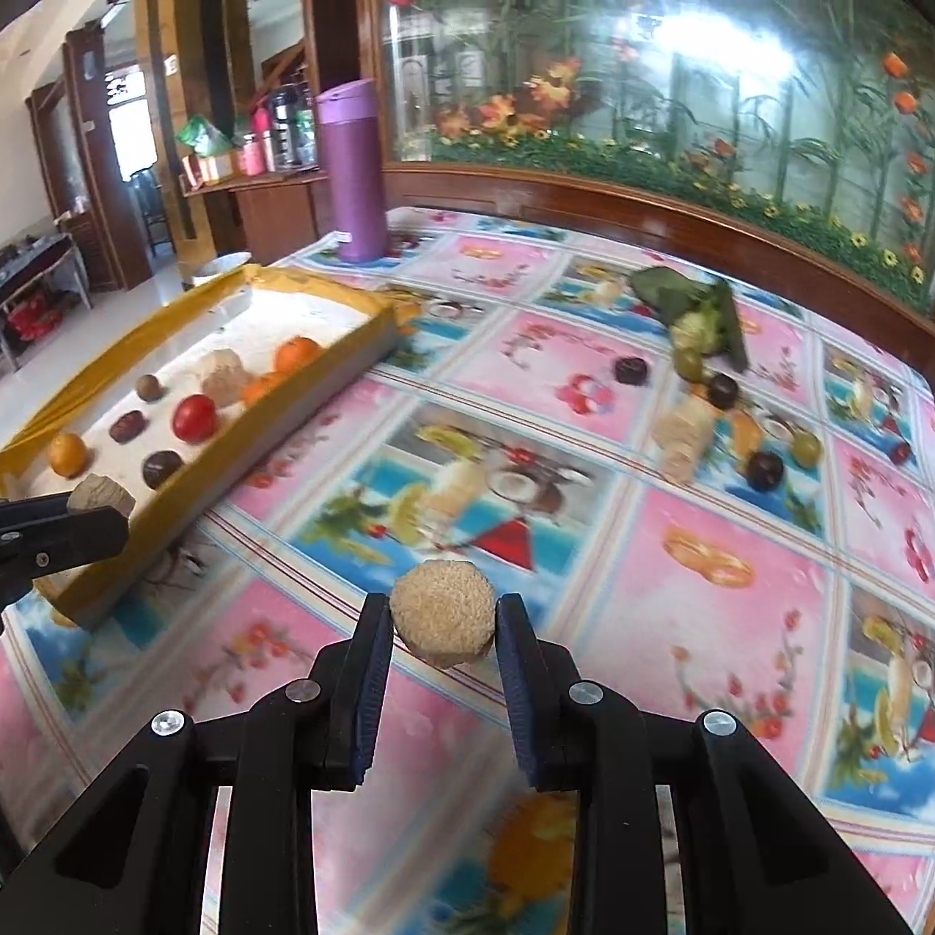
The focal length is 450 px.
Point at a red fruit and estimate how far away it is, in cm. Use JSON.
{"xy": [194, 419], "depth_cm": 25.4}
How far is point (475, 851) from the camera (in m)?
0.121
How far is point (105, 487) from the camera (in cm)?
13.7
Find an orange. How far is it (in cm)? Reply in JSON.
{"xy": [292, 352], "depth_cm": 27.7}
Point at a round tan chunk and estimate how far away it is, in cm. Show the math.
Location: (443, 603)
Edge pixels: (431, 560), (460, 663)
Apparent span = √((460 − 431)² + (663 − 560)²) = 107 px
True span ≈ 2.9 cm
Depth = focal length × true span / apparent span = 450 × 2.9 / 107 = 12.2 cm
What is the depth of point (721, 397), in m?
0.269
